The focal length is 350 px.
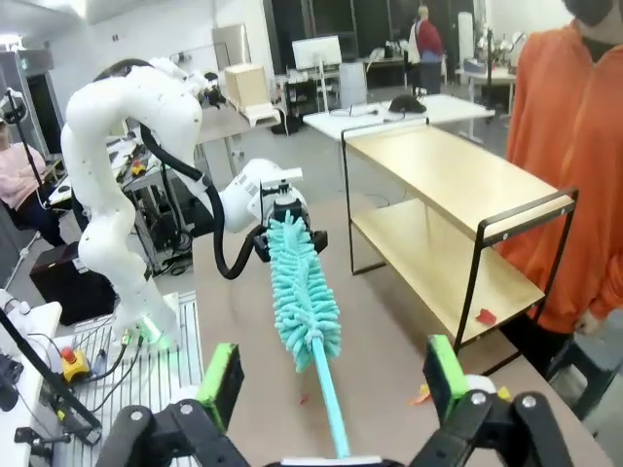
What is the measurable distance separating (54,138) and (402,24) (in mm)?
6914

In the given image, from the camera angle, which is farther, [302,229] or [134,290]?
[134,290]

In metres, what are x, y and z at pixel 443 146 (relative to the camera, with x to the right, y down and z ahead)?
(0.244, -0.172, 0.596)

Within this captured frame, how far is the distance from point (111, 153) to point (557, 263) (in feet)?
10.366

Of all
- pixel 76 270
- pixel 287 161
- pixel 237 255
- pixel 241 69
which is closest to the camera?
pixel 237 255

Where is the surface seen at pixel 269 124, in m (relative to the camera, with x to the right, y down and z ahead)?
(-0.260, -0.753, 2.178)

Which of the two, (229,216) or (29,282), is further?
(29,282)

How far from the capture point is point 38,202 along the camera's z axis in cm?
201.6

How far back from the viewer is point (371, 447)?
0.500 meters

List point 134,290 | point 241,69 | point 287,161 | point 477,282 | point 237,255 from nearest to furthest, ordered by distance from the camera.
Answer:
point 477,282 < point 134,290 < point 237,255 < point 241,69 < point 287,161

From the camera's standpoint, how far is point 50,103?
14.464 feet

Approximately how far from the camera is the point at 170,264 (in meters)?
2.492

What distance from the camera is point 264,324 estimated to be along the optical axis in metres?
0.767

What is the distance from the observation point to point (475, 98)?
4.146 meters

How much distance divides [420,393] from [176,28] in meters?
6.427

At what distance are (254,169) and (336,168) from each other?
2.829 metres

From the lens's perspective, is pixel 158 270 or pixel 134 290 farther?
pixel 158 270

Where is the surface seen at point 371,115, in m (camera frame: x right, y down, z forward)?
(0.383, -0.779, 2.071)

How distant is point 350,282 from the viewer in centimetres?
84.6

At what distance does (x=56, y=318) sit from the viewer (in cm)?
89.2

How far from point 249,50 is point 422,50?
10.523 ft

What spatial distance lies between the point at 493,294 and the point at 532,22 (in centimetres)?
710.2

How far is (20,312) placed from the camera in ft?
2.888
